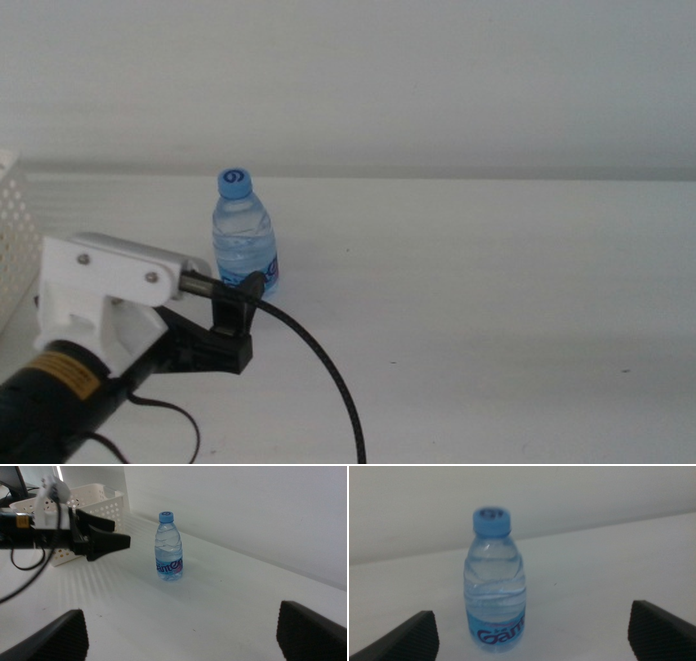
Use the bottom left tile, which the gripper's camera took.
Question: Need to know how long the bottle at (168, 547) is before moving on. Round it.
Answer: About 16 centimetres.

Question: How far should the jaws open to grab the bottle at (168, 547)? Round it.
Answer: About 6 centimetres.

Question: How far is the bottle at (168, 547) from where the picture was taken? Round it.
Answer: About 54 centimetres.

